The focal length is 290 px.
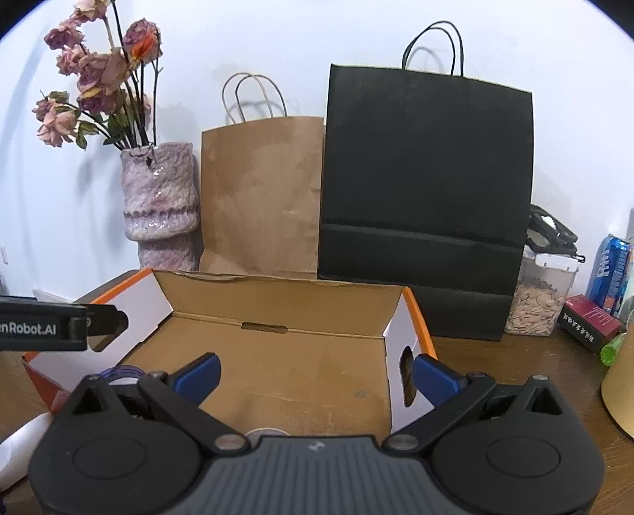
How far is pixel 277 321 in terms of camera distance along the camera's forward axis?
36.0cm

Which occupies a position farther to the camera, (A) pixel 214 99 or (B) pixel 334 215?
(A) pixel 214 99

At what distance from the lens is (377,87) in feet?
0.914

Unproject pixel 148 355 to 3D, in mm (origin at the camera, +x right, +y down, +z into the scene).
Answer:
(-194, 79, 292)

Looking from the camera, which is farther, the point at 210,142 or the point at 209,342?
the point at 210,142

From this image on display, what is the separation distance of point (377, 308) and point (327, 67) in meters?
0.366

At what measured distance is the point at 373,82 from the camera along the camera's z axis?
278mm

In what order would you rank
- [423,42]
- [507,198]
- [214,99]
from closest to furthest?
[507,198]
[423,42]
[214,99]

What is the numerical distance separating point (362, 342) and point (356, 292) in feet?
0.200

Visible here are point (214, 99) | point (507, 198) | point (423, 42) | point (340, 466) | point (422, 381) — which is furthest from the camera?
point (214, 99)

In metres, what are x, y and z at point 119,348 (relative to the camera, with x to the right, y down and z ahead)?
(-0.221, 0.069, 0.270)

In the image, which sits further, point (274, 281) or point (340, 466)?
point (274, 281)

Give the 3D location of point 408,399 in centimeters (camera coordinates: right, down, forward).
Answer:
(7.1, 8.9, 21.2)

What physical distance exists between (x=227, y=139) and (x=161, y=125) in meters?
0.188

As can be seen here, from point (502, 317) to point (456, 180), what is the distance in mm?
183

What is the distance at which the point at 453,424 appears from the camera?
6.2 centimetres

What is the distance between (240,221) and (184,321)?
0.163m

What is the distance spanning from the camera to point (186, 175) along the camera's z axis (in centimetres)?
40.5

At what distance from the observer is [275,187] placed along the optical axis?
1.260 ft

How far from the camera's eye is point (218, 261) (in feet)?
1.486

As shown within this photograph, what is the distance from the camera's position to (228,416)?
231 millimetres

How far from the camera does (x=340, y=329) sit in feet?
1.156

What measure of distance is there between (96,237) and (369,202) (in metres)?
0.675
